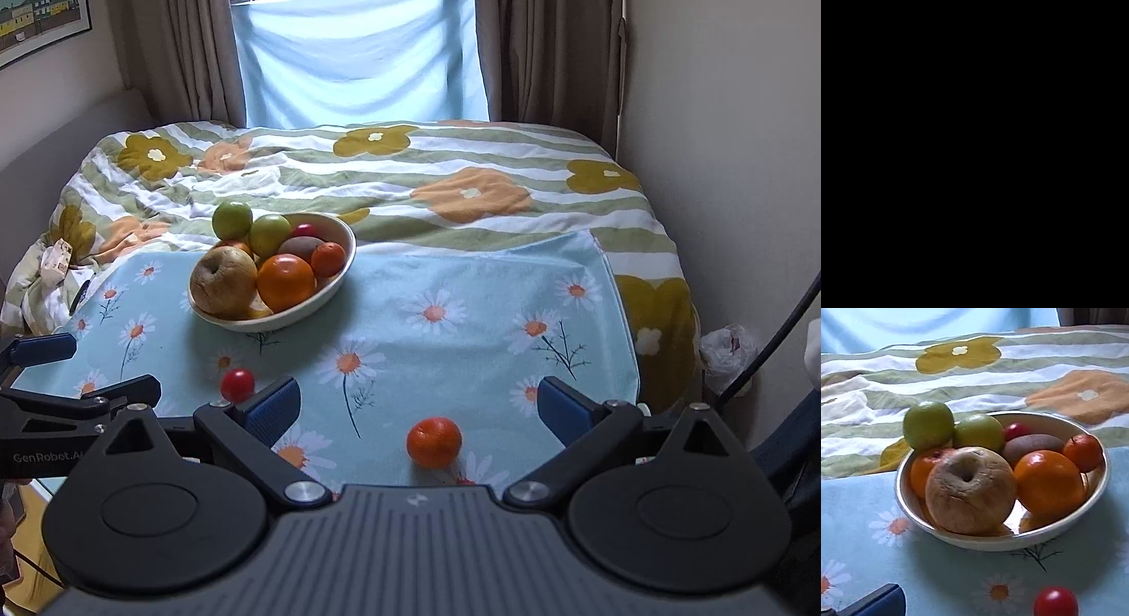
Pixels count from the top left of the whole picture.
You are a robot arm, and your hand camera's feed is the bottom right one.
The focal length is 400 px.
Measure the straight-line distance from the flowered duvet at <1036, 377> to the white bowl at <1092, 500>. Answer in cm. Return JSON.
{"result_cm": 78.7}
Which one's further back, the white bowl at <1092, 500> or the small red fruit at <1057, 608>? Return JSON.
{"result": "white bowl"}
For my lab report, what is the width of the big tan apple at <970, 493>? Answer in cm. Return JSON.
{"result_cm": 7.2}
